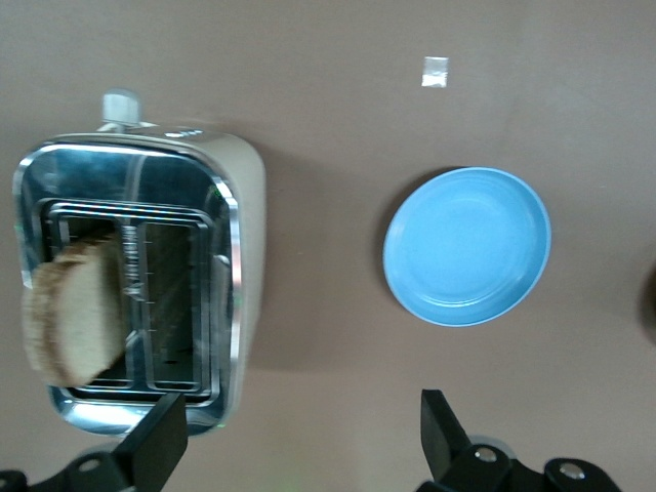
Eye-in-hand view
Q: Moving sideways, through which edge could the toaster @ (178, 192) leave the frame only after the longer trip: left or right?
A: right
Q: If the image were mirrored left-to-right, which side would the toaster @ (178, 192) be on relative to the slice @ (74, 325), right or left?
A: left
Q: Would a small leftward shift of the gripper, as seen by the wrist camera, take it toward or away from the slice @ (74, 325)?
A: toward
